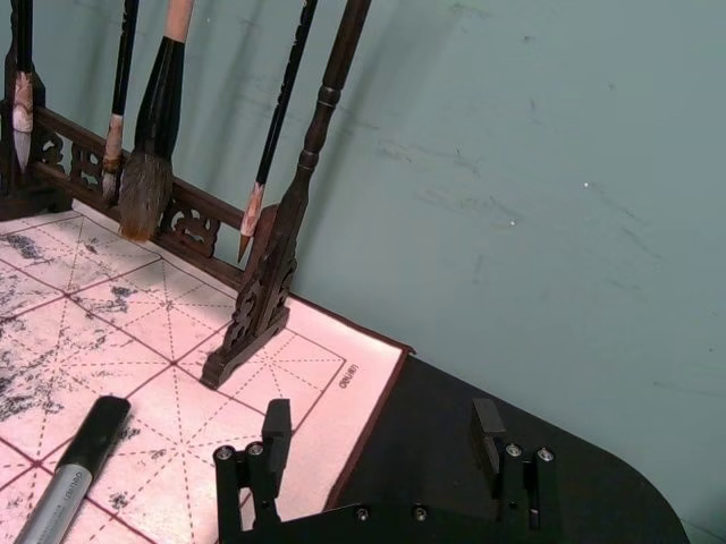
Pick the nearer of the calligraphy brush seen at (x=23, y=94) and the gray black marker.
The gray black marker
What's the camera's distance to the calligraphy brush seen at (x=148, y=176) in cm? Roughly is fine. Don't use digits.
Twenty-nine centimetres
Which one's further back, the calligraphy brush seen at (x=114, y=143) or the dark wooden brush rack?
The dark wooden brush rack
